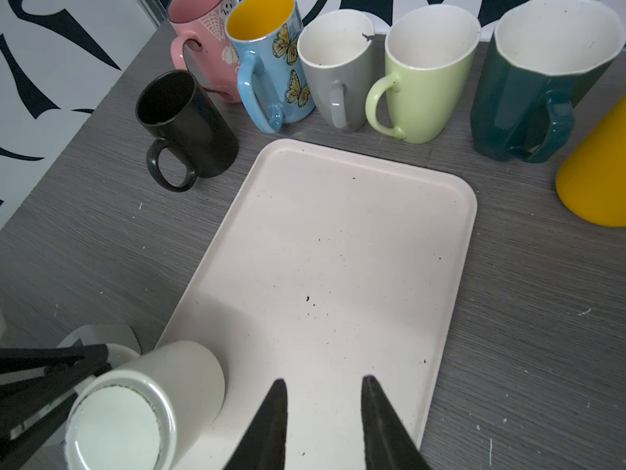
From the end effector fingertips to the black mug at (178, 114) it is thirty-one centimetres.
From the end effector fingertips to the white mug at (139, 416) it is sixteen centimetres.
